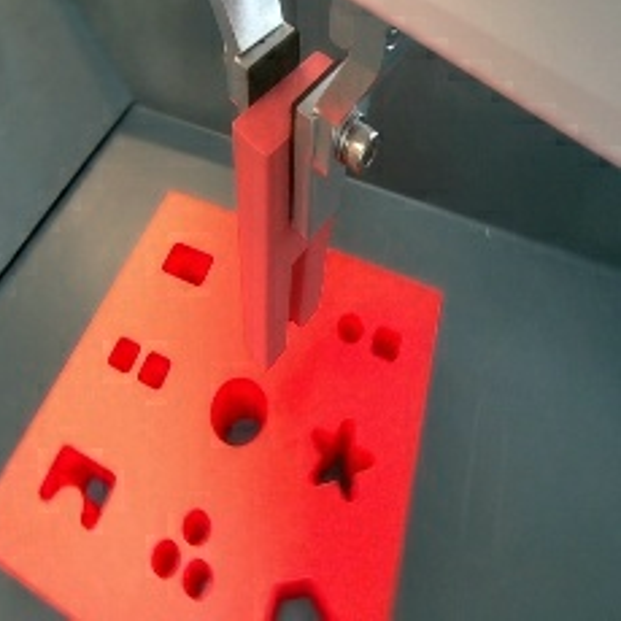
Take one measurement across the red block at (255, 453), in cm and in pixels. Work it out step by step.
Real size: about 22.9 cm
Edge pixels: (57, 380), (407, 509)
Apparent size = sqrt((407 - 57)^2 + (509 - 380)^2) = 373 px
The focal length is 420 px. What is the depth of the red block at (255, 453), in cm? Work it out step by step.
Distance = focal length * real size / apparent size = 420 * 22.9 / 373 = 25.8 cm
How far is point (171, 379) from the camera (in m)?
0.279
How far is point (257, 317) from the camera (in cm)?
17.2
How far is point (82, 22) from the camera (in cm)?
47.2
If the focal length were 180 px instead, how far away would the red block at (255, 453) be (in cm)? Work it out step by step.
Distance = focal length * real size / apparent size = 180 * 22.9 / 373 = 11.1 cm
